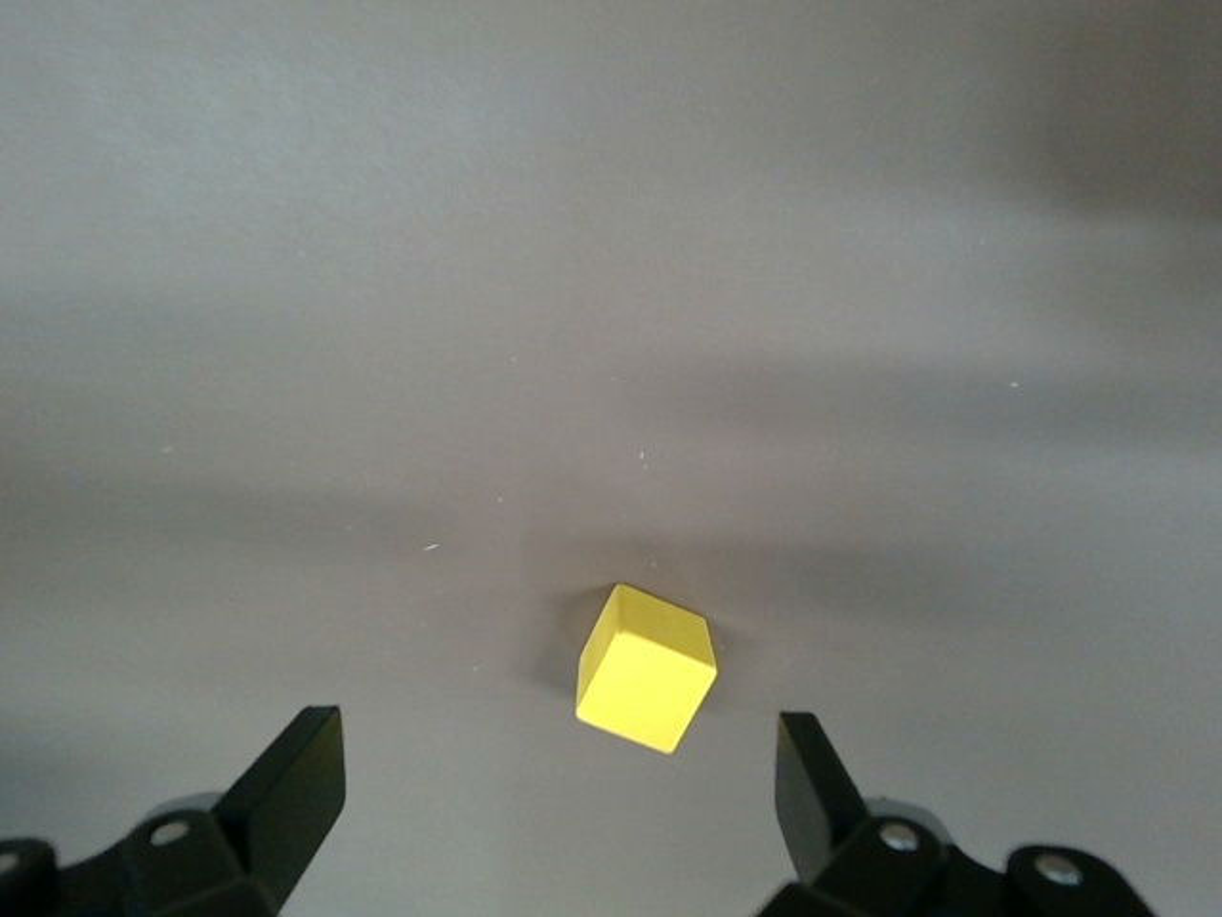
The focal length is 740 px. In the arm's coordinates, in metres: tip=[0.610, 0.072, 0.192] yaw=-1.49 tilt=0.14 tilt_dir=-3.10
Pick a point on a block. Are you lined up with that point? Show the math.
Block: pixel (644, 669)
Where the gripper would land: (590, 483)
Offset right in the image ≈ 0.024 m
Offset up in the image ≈ -0.072 m
Image right, in the arm's axes = (cos(yaw), sin(yaw)) = (cos(-1.49), sin(-1.49)) = (0.081, -0.997)
Image up, in the arm's axes = (-sin(yaw), cos(yaw)) = (0.997, 0.081)
Move = offset right × image right + offset up × image up = 0.024 × (0.081, -0.997) + (-0.072) × (0.997, 0.081) = (-0.070, -0.030) m
Goal = tip + move = (0.610, 0.072) + (-0.070, -0.030) = (0.540, 0.042) m
Distance to move = √((-0.070)² + (-0.030)²) = 0.076 m
Lined up (within 0.02 m)? 0.076 ≥ 0.02, so no
